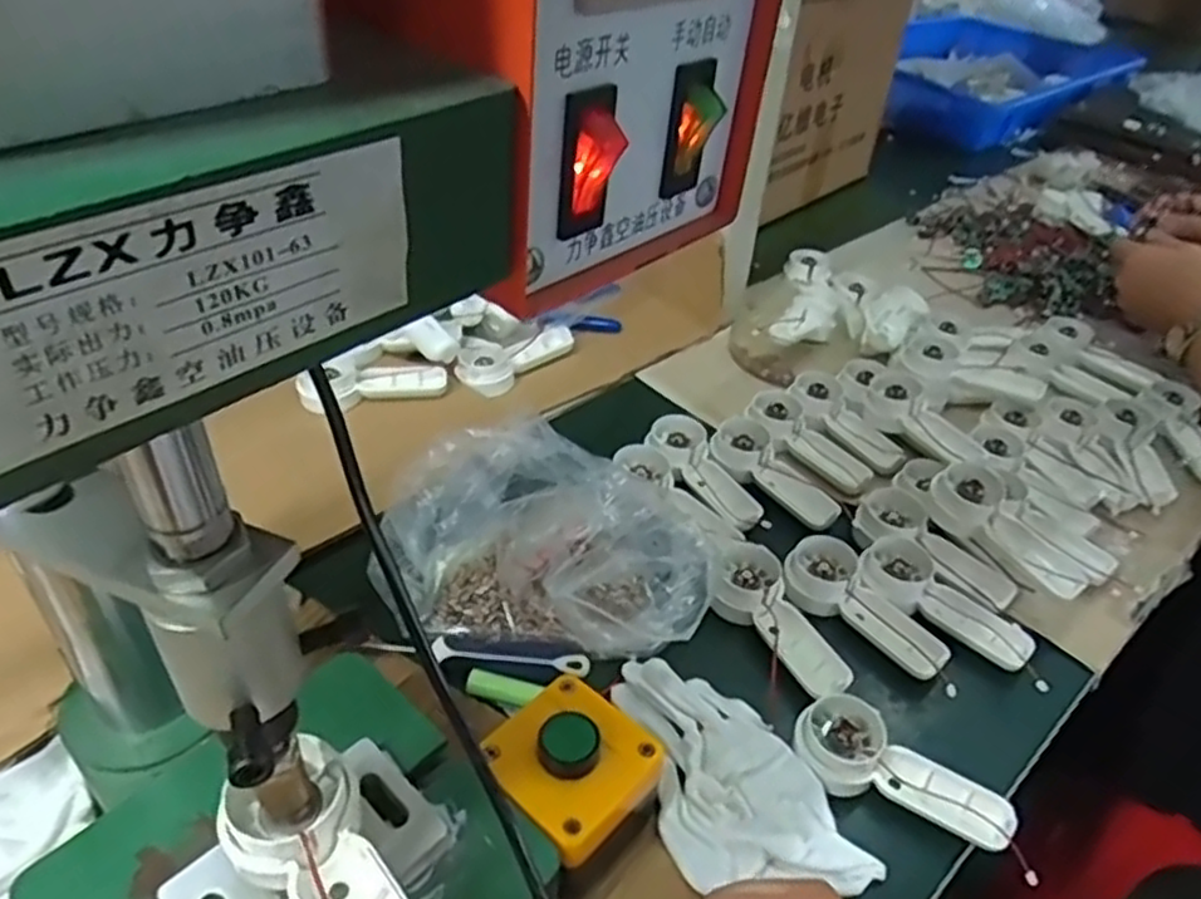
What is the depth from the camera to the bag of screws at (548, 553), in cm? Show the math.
Edge pixels: (385, 538), (707, 540)
Physical size parallel to the image plane ≈ 20.0 cm
Size in the image = √((707 - 385)² + (540 - 538)²) = 322 px
Focal length ≈ 830 px
Depth = focal length · physical size / size in the image = 830 · 20.0 / 322 = 51.6 cm
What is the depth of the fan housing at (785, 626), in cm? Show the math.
Edge pixels: (721, 547), (820, 697)
Physical size parallel to the image plane ≈ 10.9 cm
Size in the image = √((820 - 721)² + (697 - 547)²) = 180 px
Depth = focal length · physical size / size in the image = 830 · 10.9 / 180 = 50.3 cm
